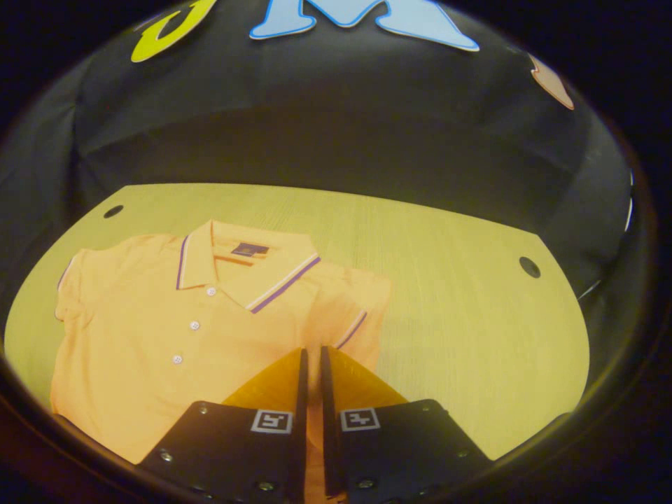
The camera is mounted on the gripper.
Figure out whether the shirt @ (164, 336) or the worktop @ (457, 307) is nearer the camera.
The shirt
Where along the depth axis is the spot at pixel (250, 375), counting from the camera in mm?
131 mm
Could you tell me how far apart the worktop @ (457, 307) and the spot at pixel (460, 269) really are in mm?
72 mm
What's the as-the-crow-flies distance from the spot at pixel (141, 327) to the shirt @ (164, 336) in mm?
29 mm
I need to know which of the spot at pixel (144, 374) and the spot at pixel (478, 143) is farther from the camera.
The spot at pixel (478, 143)
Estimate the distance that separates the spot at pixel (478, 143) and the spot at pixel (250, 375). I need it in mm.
455 mm
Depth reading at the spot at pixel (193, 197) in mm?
348 mm
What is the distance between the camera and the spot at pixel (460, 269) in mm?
264 mm
